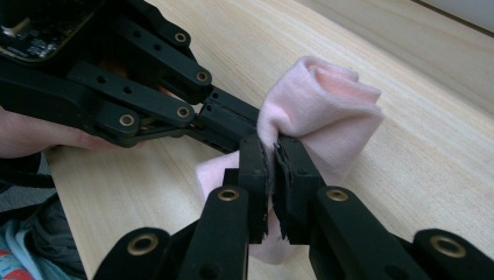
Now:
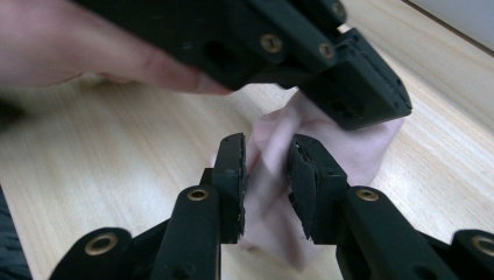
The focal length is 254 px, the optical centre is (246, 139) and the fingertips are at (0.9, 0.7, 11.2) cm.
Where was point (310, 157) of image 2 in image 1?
[288, 157]
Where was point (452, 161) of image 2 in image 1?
[452, 152]
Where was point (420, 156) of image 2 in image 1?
[417, 149]
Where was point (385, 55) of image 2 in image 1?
[381, 52]
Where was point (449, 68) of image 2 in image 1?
[449, 57]
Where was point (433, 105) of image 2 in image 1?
[432, 97]
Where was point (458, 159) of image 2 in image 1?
[458, 149]
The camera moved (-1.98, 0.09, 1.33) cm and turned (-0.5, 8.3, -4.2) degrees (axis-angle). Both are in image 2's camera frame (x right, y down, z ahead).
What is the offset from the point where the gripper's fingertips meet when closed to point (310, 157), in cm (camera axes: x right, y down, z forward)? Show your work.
Match in image 1: (288, 157)
Lens distortion: small
Corrected for the turn = (288, 157) rotated by (0.5, -8.3, 4.2) degrees = (250, 156)
Parallax in x = 250 - 310 = -60 px
Pixels from centre = 250 - 246 = 4 px
Depth = (focal length * move right - pixels from centre * move ahead) / parallax = (254 * (-1.98) - 4 * 1.33) / (-60) = (-502.92 - 5.32) / (-60) = -508.24 / (-60) = 8.5 cm
Right of the camera = (x - centre x) * depth / focal length = (310 - 246) * 8.5 / 254 = 2.1 cm
Down from the camera = (y - centre y) * depth / focal length = (157 - 139) * 8.5 / 254 = 0.6 cm
Offset = (right, down, depth) - fingertips = (2.1, 0.6, 8.5) - (0.9, 0.7, 11.2) = (1.2, -0.1, -2.7) cm
If I closed now, would that point be between the fingertips? maybe
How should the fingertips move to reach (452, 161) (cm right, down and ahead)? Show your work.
Match in image 1: (452, 152)
Lens distortion: small
Corrected for the turn = (452, 152) rotated by (0.5, -8.3, 4.2) degrees = (396, 161)
Parallax in x = 396 - 452 = -56 px
Pixels from centre = 396 - 246 = 150 px
Depth = (focal length * move right - pixels from centre * move ahead) / parallax = (254 * (-1.98) - 150 * 1.33) / (-56) = (-502.92 - 199.5) / (-56) = -702.42 / (-56) = 12.5 cm
Right of the camera = (x - centre x) * depth / focal length = (452 - 246) * 12.5 / 254 = 10.1 cm
Down from the camera = (y - centre y) * depth / focal length = (161 - 139) * 12.5 / 254 = 1.1 cm
Offset = (right, down, depth) - fingertips = (10.1, 1.1, 12.5) - (0.9, 0.7, 11.2) = (9.2, 0.4, 1.3) cm
If I closed now, would that point be between the fingertips? no
